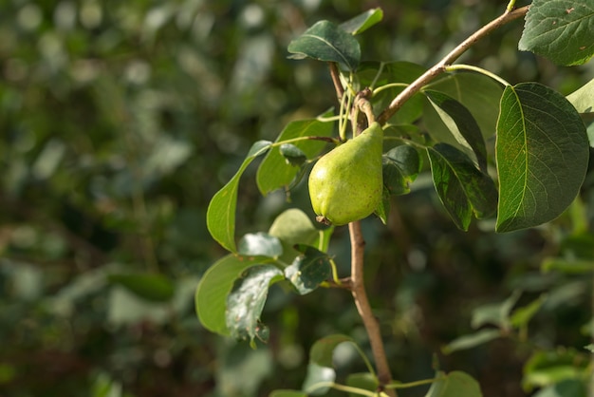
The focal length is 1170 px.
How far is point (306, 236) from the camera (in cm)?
96.2
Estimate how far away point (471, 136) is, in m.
0.818
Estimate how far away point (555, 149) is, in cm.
76.0
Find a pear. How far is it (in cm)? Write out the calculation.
Position in the image: (348, 179)
Endpoints: (324, 222), (379, 124)
Size in the image = sqrt((379 - 324)^2 + (222 - 124)^2) = 112 px
Physical size: about 7.2 cm
Distance from the camera = focal length * physical size / size in the image = 1170 * 7.2 / 112 = 75.2 cm
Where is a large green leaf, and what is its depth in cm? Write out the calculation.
Position in the image: (537, 155)
Endpoints: (531, 225), (543, 86)
Size in the image = sqrt((543 - 531)^2 + (225 - 86)^2) = 140 px
Physical size: about 9.1 cm
Distance from the camera = focal length * physical size / size in the image = 1170 * 9.1 / 140 = 76.0 cm
